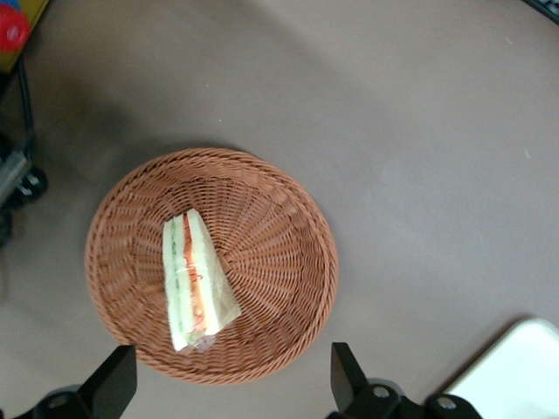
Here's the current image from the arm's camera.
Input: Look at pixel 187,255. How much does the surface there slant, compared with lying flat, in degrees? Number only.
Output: 41
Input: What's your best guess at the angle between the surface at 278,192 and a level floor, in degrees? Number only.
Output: 58
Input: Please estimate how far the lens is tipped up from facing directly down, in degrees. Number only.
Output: 11
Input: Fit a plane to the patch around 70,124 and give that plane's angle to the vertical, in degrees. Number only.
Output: 90
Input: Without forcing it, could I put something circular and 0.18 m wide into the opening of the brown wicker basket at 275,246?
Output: yes
